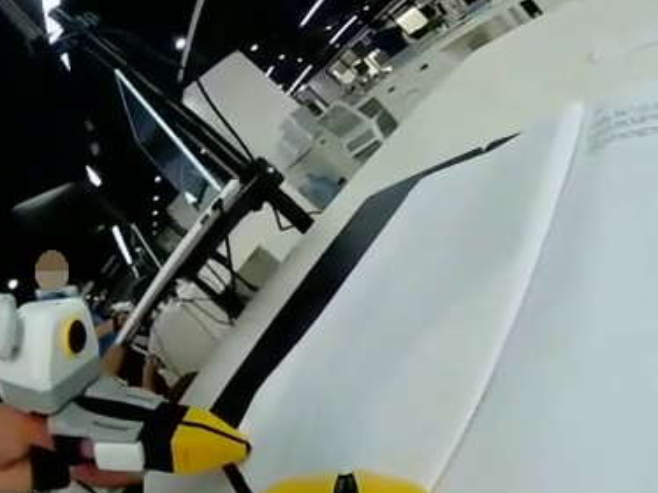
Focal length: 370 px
does the camera sit more than 200 centimetres from the surface at <204, 69>
Yes

Give me the range from the camera to the surface at <468, 284>. No need to be exact.
16 centimetres

What's the as-the-crow-flies distance from the surface at <277, 465> to the surface at <204, 69>? No need to be exact.
543 centimetres

